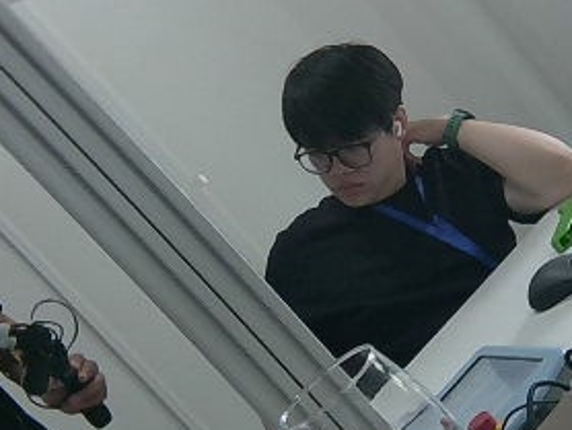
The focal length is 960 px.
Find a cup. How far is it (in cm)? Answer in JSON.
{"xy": [365, 383], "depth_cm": 46.7}
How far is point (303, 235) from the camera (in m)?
1.68
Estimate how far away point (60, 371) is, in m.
1.30
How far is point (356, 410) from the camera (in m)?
0.47
